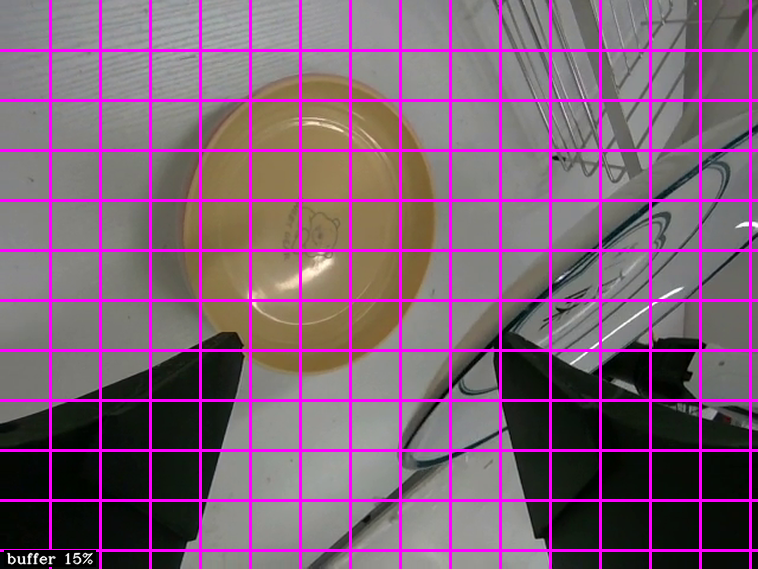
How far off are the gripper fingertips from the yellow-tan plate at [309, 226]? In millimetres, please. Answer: Looks like 193 mm.
